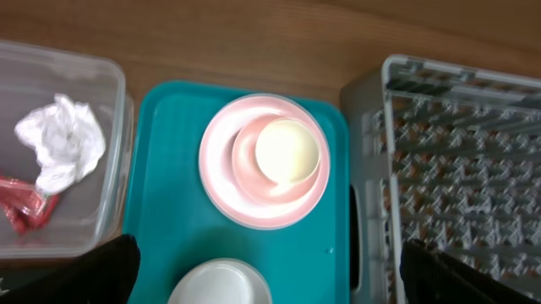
> Could you work out the distance between pixel [77, 202] and pixel [479, 236] (centimetres)? Round it.
Somewhere around 60 centimetres.
> For this image, determine the depth of pixel [77, 202]. (Unit: centimetres) Round it.
Around 33 centimetres.
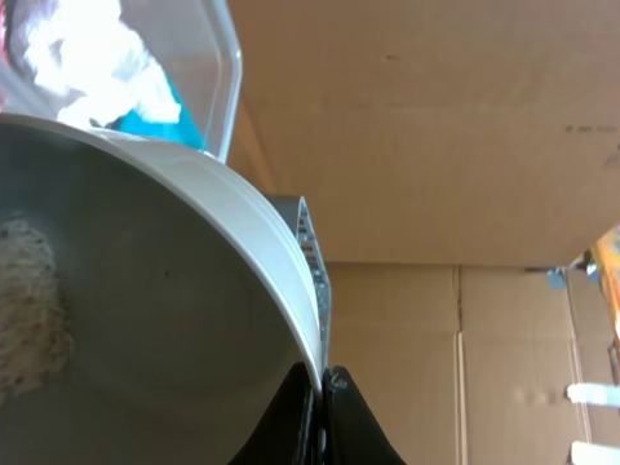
> Could you work out the distance between pixel [411, 203] and pixel [9, 278] (centimetres)? Round it.
Somewhere around 87 centimetres.
> For this image, determine the depth of pixel [581, 189]. (Unit: centimetres) Round it.
Around 82 centimetres.
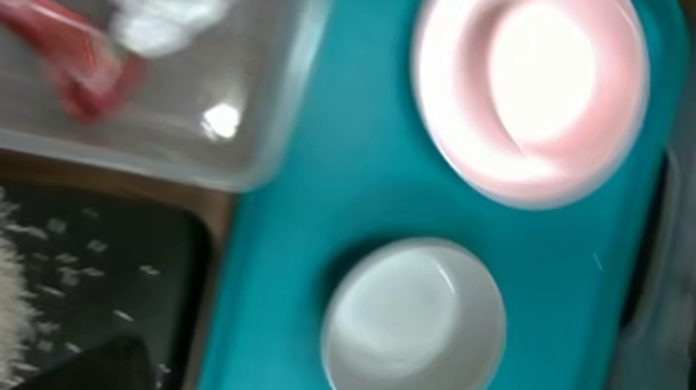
> Could you work out the distance between pixel [600, 229] and pixel [478, 236] (centimetres)? Round it.
Somewhere around 11 centimetres.
> For this image, determine the depth of pixel [366, 62]. (Unit: centimetres) Round it.
Around 37 centimetres.
